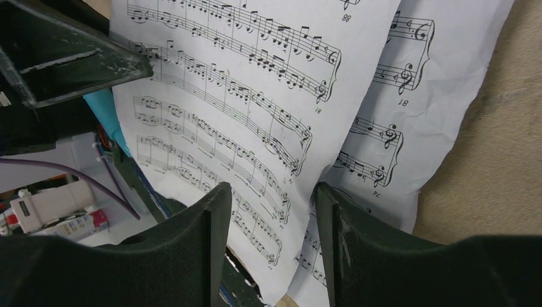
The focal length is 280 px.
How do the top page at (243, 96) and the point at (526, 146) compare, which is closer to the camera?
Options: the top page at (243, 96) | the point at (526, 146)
the point at (526, 146)
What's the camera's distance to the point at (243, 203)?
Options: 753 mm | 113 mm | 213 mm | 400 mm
213 mm
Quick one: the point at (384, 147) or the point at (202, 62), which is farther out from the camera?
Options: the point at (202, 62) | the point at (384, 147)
the point at (202, 62)
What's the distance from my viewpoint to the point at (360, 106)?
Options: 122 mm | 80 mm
122 mm
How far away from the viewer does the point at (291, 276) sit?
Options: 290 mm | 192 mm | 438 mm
192 mm
